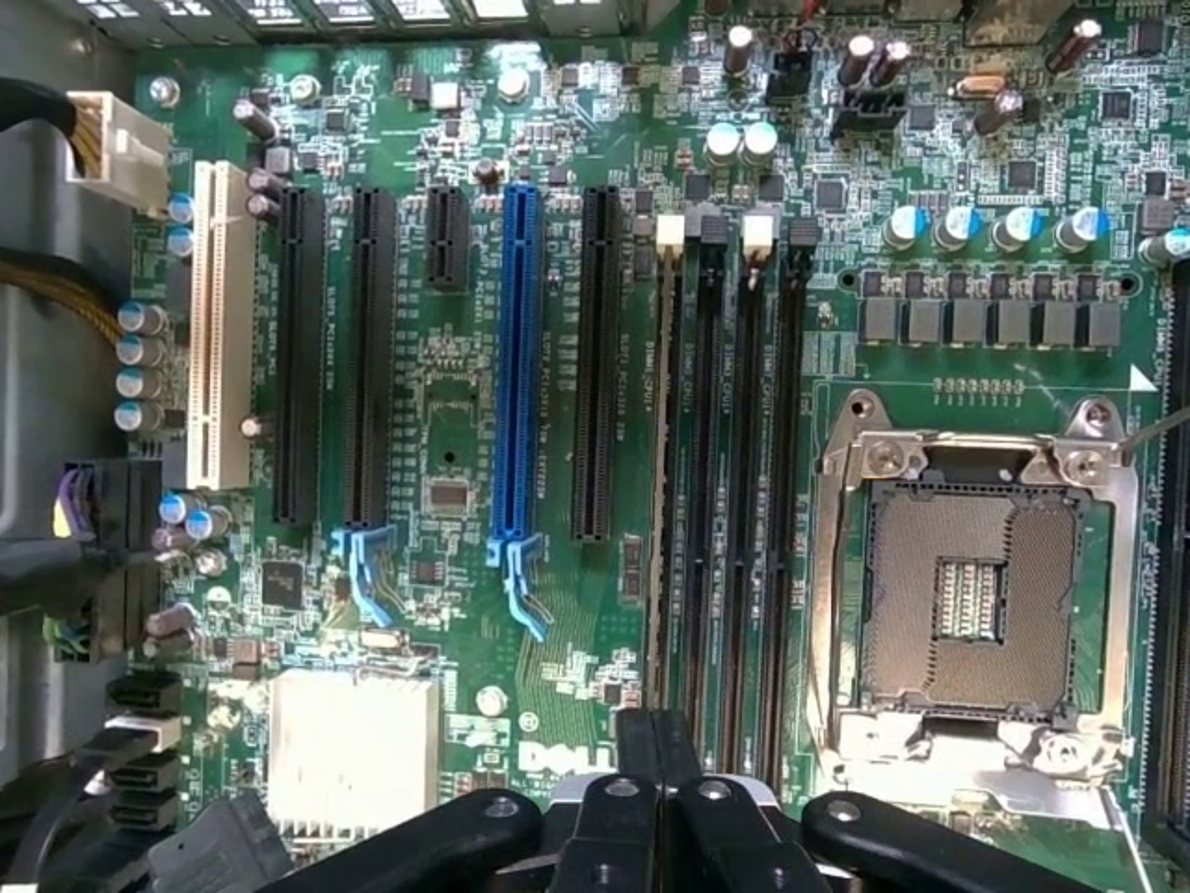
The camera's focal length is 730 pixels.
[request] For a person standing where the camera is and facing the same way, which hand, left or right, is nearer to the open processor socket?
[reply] Right
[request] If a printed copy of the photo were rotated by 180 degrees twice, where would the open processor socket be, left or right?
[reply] Right
